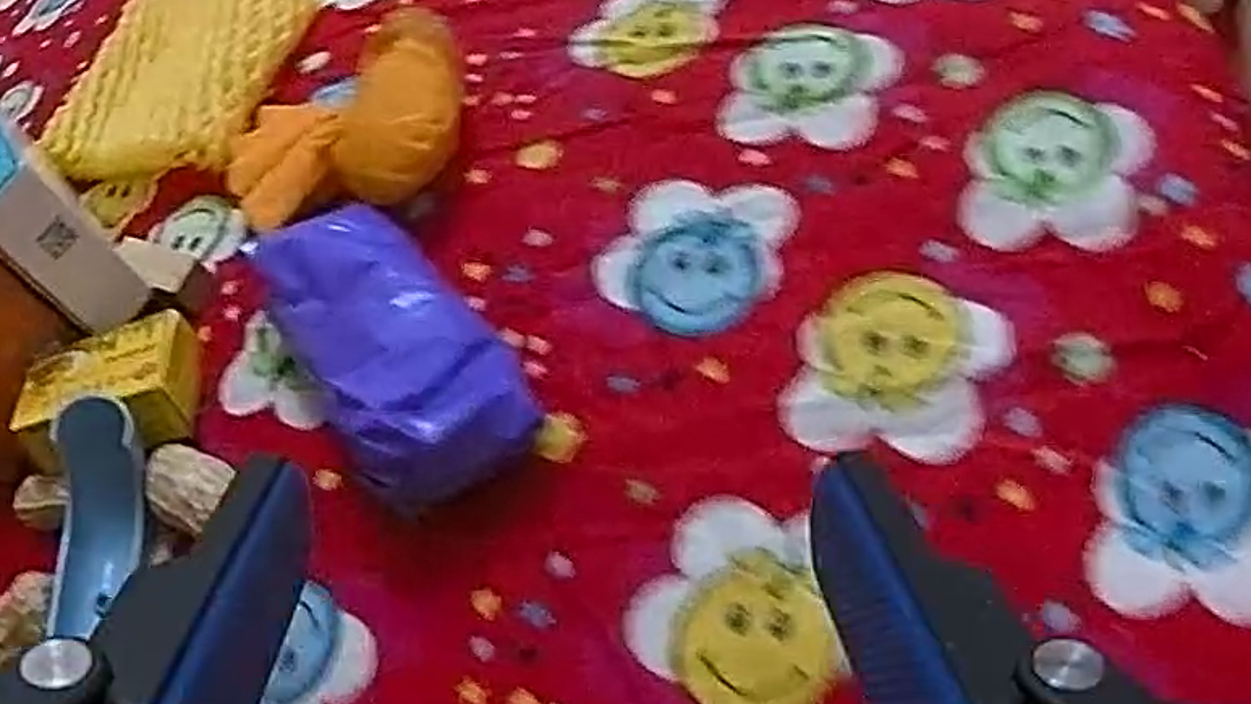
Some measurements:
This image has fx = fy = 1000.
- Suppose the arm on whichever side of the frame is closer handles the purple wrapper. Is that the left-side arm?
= yes
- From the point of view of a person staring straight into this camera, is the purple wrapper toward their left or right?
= right
